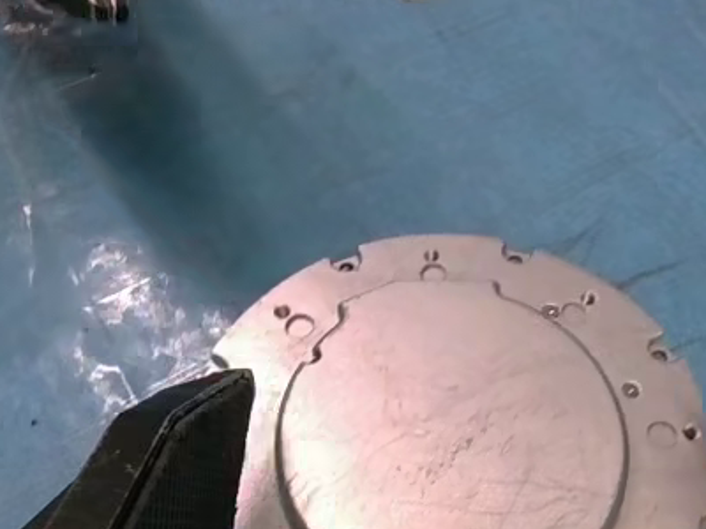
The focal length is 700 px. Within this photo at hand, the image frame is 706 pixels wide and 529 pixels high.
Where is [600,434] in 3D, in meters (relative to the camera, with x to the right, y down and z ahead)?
(0.035, 0.024, 0.095)

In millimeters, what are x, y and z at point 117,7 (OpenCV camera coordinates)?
(-45, -49, 142)

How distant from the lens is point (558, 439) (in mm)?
95

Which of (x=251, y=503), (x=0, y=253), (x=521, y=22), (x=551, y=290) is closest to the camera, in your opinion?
(x=251, y=503)

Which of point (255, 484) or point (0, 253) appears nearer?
point (255, 484)

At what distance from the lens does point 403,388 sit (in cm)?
10.3

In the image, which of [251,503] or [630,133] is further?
[630,133]

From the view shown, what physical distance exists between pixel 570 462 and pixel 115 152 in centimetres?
17.1

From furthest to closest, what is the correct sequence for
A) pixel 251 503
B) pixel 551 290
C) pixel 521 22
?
1. pixel 521 22
2. pixel 551 290
3. pixel 251 503

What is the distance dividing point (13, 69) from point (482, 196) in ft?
0.527

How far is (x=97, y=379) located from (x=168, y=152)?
3.08 inches

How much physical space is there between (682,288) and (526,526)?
114 mm

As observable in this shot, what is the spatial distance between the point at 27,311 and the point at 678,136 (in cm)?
19.4

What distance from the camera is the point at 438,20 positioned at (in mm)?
255

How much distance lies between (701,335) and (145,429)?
14.3cm

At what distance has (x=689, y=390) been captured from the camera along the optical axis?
0.106 metres

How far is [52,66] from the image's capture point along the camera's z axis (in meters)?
0.244

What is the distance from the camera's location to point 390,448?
0.318 feet

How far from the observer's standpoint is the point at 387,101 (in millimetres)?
228

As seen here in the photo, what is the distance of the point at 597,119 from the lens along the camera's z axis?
221 mm

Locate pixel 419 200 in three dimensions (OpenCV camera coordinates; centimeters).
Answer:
(1.9, -1.8, 20.1)

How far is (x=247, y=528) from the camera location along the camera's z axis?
9.6cm

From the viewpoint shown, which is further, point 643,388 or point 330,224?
point 330,224
